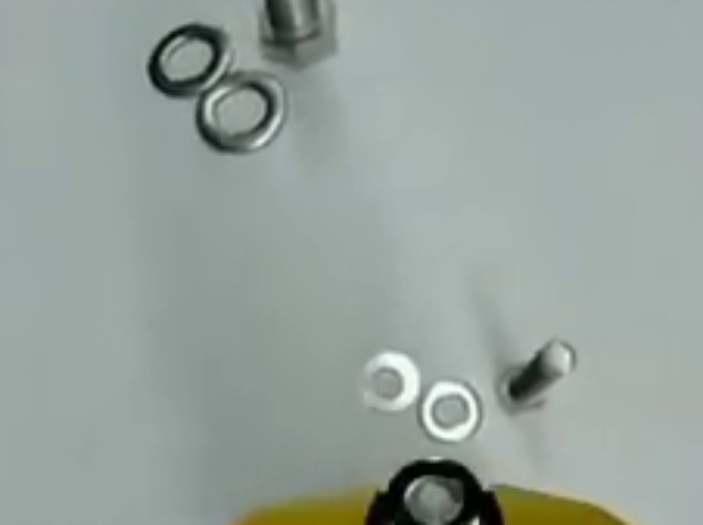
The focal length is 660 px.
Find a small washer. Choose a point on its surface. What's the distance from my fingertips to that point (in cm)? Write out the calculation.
Where the fingertips would meet: pixel (461, 471), depth ≈ 12.8 cm
Small washer: pixel (209, 35), depth ≈ 26.5 cm
Forward = object depth - fingertip depth = 26.5 - 12.8 = 13.7 cm
Right of the fingertips ≈ -9.5 cm
Down from the fingertips ≈ -12.6 cm
Total distance = √(forward² + right² + down²) = √(13.7² + (-9.5)² + (-12.6)²) = 20.9 cm
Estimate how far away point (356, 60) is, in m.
0.26
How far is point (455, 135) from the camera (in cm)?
24.5
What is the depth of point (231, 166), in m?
0.24
